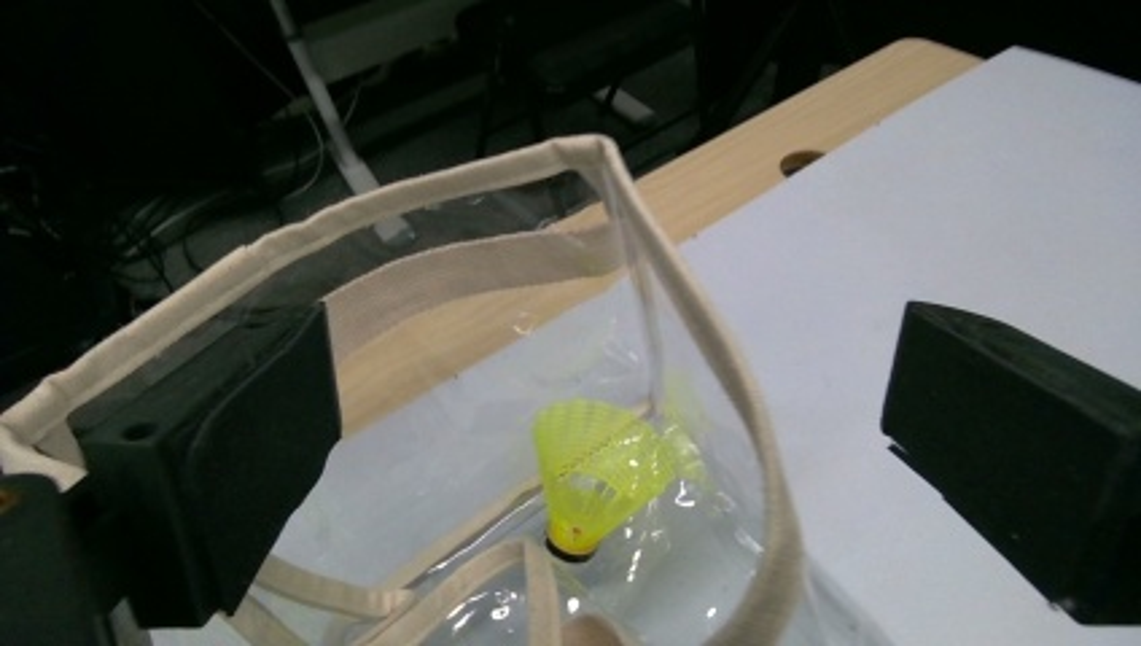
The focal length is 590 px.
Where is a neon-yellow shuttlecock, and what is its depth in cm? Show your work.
Position in the image: (606, 472)
Endpoints: (539, 412), (631, 518)
Apparent span = √((631 − 539)² + (518 − 412)²) = 140 px
Actual span ≈ 6.2 cm
Depth = focal length × actual span / apparent span = 590 × 6.2 / 140 = 26.1 cm
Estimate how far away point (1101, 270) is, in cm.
37.2
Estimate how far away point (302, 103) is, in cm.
171.3
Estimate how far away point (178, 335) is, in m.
0.17
